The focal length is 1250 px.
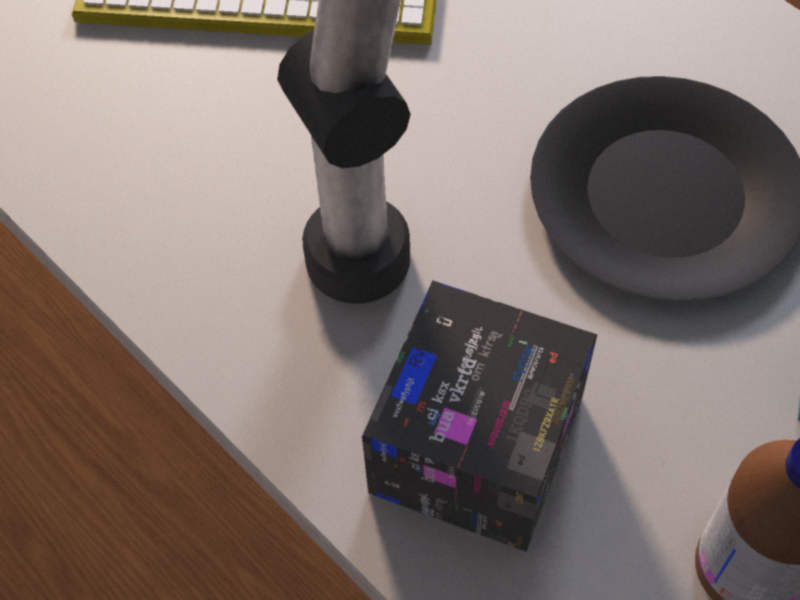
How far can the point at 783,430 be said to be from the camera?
2.786ft

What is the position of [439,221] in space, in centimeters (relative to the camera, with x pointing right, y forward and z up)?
(3.0, 94.2, 5.9)

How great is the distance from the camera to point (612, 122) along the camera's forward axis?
975 mm

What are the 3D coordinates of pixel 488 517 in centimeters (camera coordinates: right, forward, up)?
(5.5, 78.3, -13.6)

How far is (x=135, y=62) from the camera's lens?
1.028 metres

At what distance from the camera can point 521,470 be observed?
73.9 centimetres

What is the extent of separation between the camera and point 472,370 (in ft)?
2.537

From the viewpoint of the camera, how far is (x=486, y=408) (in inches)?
29.91

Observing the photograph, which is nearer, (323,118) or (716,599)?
(323,118)

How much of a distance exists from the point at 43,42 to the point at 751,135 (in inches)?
22.81

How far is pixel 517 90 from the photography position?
100.5 centimetres

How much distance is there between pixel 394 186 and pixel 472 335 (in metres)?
0.211

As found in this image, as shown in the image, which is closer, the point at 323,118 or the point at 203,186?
the point at 323,118

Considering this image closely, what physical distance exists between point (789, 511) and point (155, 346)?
449mm

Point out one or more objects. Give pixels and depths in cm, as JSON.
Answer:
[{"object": "box", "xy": [477, 414], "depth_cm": 75.8}]

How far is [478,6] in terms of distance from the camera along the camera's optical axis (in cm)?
105.2

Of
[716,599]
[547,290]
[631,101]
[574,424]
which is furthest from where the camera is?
[631,101]

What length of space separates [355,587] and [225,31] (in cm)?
90.1
